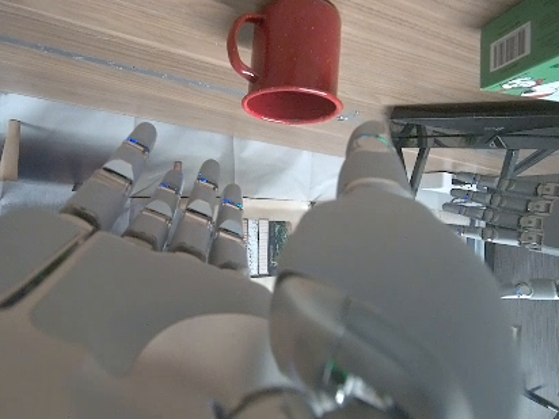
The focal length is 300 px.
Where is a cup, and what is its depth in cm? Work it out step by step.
Pixel: (291, 75)
Edges: (231, 61), (338, 57)
Apparent size = √((338 − 231)² + (61 − 57)²) = 107 px
True size ≈ 9.1 cm
Distance = focal length × true size / apparent size = 300 × 9.1 / 107 = 25.5 cm
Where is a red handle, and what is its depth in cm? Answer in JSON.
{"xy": [251, 18], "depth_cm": 26.1}
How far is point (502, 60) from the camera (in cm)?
24.5
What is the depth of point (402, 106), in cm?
45.7
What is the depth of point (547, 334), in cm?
167.6
